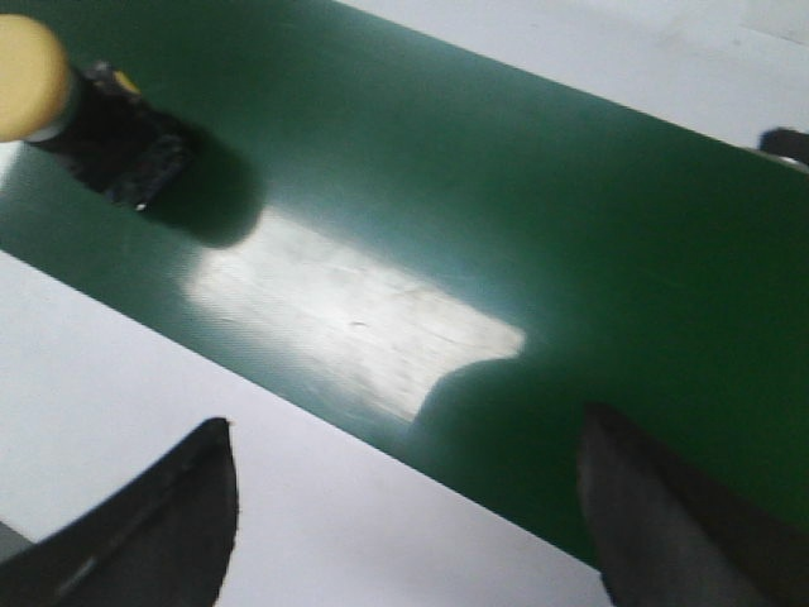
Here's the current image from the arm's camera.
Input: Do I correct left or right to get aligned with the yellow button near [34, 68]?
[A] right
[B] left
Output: [B] left
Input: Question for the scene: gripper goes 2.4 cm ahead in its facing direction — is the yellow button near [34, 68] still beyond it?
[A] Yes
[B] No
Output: [A] Yes
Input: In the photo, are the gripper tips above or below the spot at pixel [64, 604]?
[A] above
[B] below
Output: [A] above
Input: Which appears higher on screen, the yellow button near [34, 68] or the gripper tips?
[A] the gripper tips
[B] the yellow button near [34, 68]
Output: [B] the yellow button near [34, 68]
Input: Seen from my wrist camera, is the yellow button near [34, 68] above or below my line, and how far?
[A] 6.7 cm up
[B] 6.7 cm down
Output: [A] 6.7 cm up
